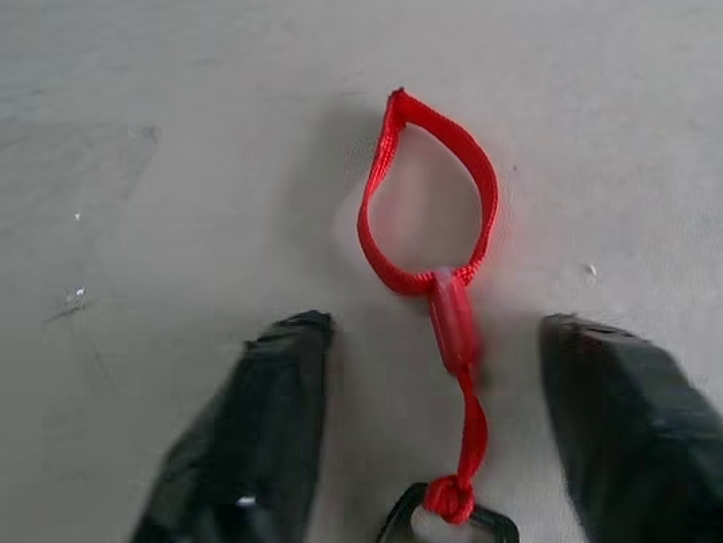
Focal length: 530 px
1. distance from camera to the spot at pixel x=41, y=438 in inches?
3.9 inches.
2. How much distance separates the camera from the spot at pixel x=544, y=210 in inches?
4.5 inches.
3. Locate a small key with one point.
I'd need a view that shows the small key, and this one doesn't.
